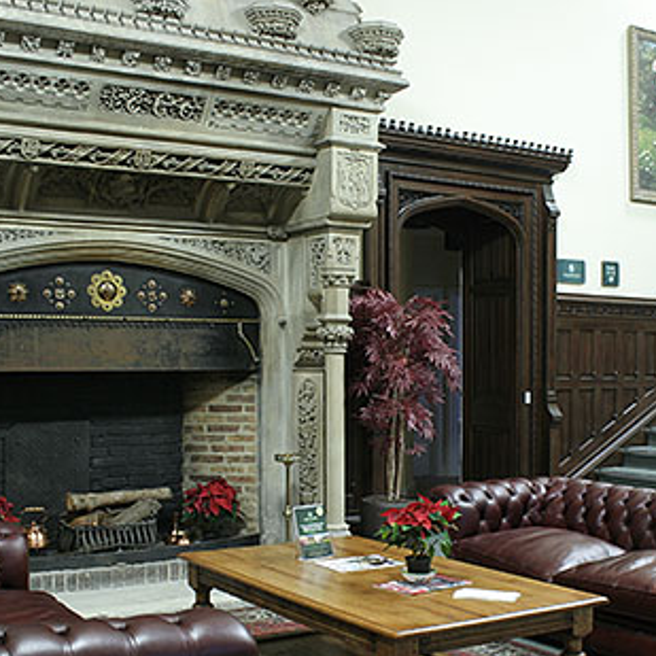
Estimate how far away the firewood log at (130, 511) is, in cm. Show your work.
Opposite edges: (106, 524), (158, 500)
True span: about 35.2 cm
Span in pixels = sqrt((158 - 106)^2 + (524 - 500)^2) = 57 px
Focal length: about 1080 px
Distance from the camera = focal length * true span / span in pixels = 1080 * 35.2 / 57 = 666.9 cm
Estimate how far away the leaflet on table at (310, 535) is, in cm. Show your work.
Opposite edges: (308, 504), (317, 558)
True span: about 25.4 cm
Span in pixels = sqrt((317 - 308)^2 + (558 - 504)^2) = 55 px
Distance from the camera = focal length * true span / span in pixels = 1080 * 25.4 / 55 = 498.8 cm
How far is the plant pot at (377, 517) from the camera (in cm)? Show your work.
Opposite edges: (405, 498), (368, 537)
True span: about 35.0 cm
Span in pixels = sqrt((405 - 368)^2 + (537 - 498)^2) = 54 px
Distance from the camera = focal length * true span / span in pixels = 1080 * 35.0 / 54 = 700.0 cm
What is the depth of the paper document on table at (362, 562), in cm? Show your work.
Opposite edges: (321, 567), (397, 560)
True span: about 33.7 cm
Span in pixels = sqrt((397 - 321)^2 + (567 - 560)^2) = 76 px
Distance from the camera = focal length * true span / span in pixels = 1080 * 33.7 / 76 = 478.9 cm
